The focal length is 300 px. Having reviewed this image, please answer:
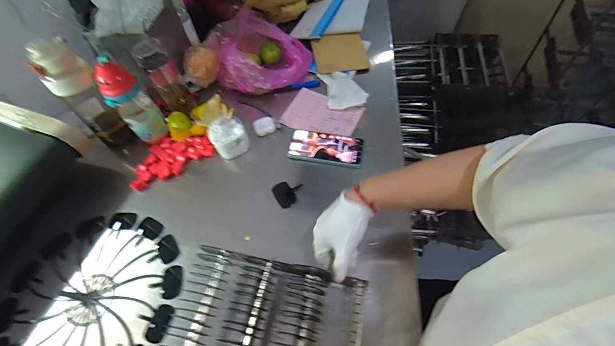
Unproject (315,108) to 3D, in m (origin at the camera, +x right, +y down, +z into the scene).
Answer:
(0.019, -0.158, 0.732)

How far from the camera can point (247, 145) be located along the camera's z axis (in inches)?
26.24

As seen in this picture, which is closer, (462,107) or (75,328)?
(75,328)

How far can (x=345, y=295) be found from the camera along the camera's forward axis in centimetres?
49.4

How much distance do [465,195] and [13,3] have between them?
3.435ft

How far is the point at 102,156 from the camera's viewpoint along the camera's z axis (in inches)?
29.18

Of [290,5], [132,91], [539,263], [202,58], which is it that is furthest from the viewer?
[290,5]

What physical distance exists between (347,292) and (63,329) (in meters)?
0.494

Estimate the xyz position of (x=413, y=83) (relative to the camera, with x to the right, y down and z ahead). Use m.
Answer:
(0.436, -0.367, 1.223)

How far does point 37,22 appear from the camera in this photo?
2.523ft

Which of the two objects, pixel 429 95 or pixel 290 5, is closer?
pixel 290 5

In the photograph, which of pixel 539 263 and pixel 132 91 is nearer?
pixel 539 263

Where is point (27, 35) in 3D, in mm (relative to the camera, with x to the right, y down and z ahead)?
(-693, -339, 738)

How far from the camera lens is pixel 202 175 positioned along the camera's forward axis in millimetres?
828

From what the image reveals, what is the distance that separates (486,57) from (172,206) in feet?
4.207

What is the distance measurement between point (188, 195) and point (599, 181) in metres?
0.824

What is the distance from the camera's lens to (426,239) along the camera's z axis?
1228 millimetres

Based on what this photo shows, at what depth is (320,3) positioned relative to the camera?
3.024 feet

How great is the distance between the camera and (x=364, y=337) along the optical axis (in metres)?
0.487

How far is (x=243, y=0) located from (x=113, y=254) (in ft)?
2.499

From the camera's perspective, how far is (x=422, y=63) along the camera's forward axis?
119.7cm

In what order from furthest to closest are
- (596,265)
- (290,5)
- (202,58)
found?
(290,5) → (202,58) → (596,265)

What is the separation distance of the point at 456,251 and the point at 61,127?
135.9cm
